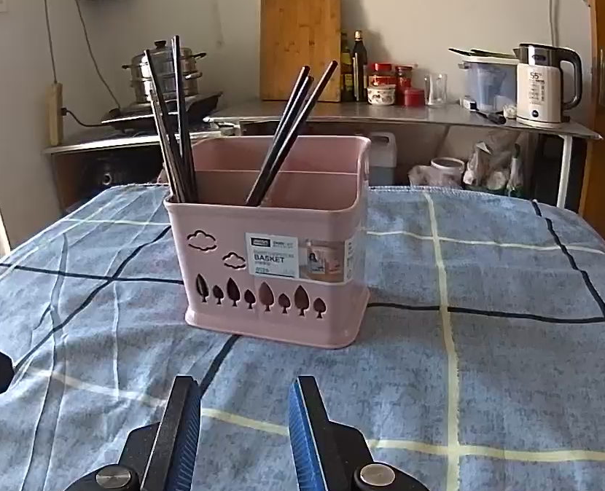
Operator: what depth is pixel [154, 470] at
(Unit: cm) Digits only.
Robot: 7.7
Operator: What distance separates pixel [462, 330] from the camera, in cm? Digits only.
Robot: 34.1
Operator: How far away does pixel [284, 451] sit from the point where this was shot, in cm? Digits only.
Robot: 24.1
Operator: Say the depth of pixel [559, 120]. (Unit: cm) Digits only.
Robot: 111.4
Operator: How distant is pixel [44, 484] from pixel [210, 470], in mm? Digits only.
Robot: 104
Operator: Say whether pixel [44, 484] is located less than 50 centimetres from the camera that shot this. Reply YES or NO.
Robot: YES
